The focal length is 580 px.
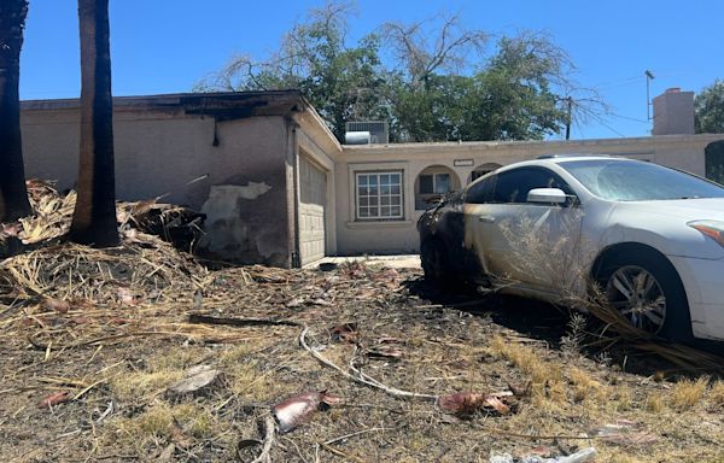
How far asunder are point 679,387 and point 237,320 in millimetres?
3681

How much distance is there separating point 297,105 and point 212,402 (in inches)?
274

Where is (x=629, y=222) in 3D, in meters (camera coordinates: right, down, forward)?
(2.06, -0.07, 4.50)

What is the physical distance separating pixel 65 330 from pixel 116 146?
19.1 feet

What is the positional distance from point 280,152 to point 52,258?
4077mm

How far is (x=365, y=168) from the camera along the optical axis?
16.5 metres

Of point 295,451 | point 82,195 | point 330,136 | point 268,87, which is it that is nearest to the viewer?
point 295,451

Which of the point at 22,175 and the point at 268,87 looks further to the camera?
the point at 268,87

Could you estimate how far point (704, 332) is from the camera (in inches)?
155

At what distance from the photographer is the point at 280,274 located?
8750mm

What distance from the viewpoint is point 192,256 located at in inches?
345

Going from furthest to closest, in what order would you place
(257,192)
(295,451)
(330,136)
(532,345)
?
1. (330,136)
2. (257,192)
3. (532,345)
4. (295,451)

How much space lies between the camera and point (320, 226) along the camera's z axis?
14.0 m

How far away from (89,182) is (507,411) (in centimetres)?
601

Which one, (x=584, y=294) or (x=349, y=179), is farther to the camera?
(x=349, y=179)

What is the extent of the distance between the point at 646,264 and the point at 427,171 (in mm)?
13401

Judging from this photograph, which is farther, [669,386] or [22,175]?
[22,175]

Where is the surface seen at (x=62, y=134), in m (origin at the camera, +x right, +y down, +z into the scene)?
(-5.40, -1.75, 10.49)

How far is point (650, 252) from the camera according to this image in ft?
14.1

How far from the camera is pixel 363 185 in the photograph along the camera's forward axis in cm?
1653

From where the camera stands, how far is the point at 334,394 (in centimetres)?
371

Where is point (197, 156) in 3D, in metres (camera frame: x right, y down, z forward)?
(-2.86, -1.31, 10.11)

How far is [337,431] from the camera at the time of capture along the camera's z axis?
326 cm
